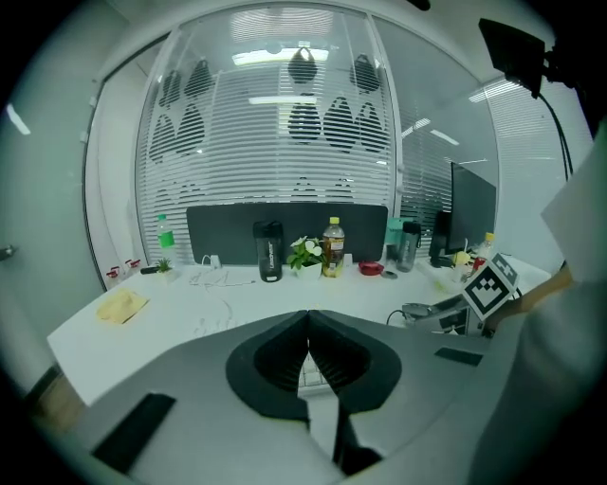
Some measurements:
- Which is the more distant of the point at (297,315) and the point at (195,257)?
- the point at (195,257)
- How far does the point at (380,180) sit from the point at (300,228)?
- 40.5 centimeters
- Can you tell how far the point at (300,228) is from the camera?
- 50.1 centimeters
